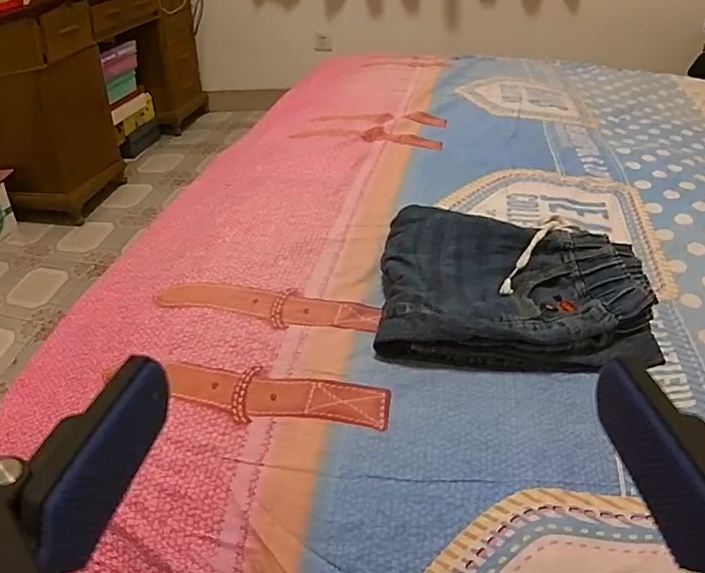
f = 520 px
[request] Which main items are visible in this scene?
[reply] Bed, folded denim garment, wooden desk, stacked boxes, gripper fingers
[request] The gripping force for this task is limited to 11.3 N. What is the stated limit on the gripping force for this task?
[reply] The gripping force is limited to 11.3 N.
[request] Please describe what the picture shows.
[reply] A folded garment of dark denim with a white drawstring lies on a pink and blue printed bed cover, between two dark gripper fingers, with wooden furniture standing on a tiled floor behind.
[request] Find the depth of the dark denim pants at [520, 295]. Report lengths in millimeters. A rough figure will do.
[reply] 552
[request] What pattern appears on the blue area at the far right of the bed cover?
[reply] White polka dots
